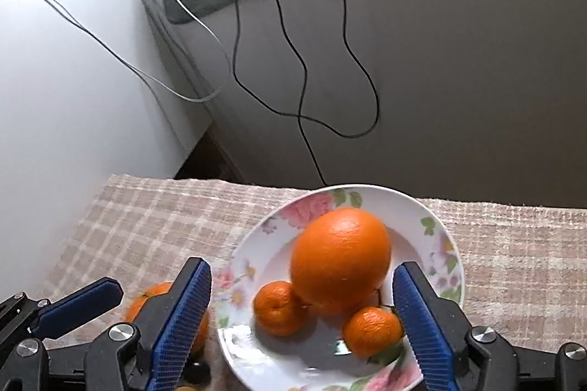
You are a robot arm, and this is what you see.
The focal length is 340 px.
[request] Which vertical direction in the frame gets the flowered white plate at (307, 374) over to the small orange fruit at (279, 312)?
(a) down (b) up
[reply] (b) up
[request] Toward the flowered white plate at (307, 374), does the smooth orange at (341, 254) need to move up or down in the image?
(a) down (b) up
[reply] (a) down
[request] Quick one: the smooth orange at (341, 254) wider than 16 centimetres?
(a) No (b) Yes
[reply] (a) No
